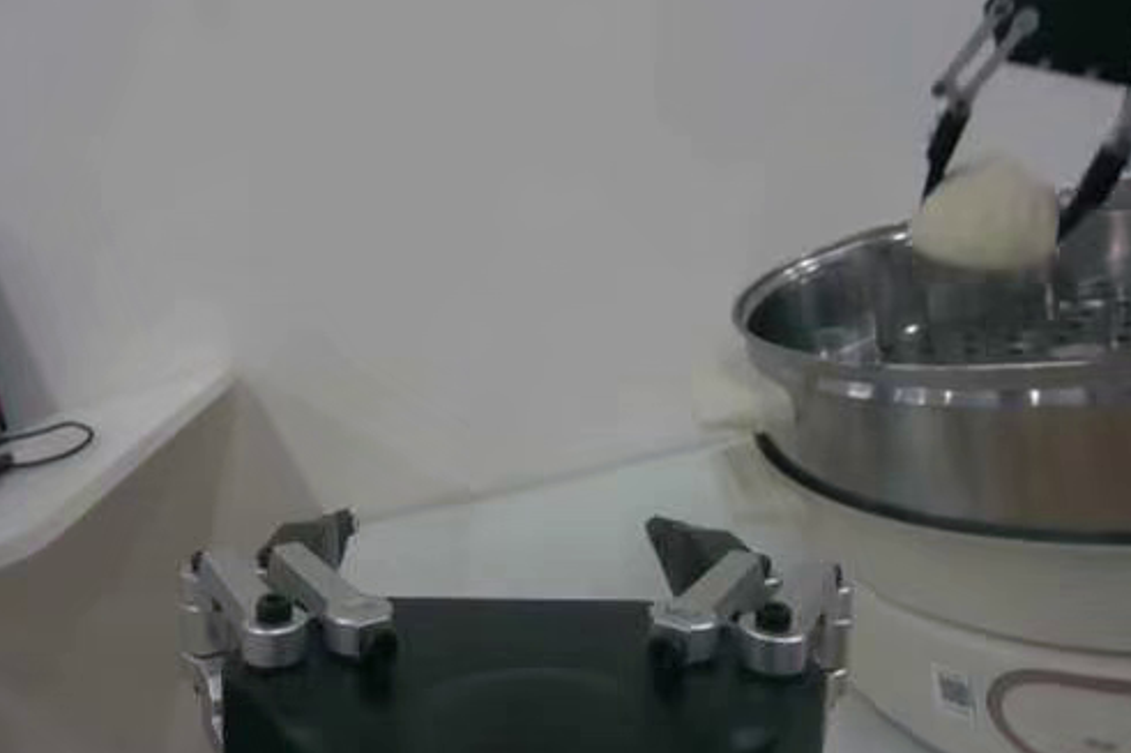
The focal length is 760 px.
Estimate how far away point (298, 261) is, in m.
0.758
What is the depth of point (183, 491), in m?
0.842
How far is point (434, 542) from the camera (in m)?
0.742
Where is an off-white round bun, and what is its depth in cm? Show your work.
Location: (984, 224)
Opposite edges: (984, 160), (984, 268)
Span in pixels = 268 − 160 = 108 px
True span ≈ 5.8 cm
Distance from the camera = focal length × true span / span in pixels = 760 × 5.8 / 108 = 40.8 cm
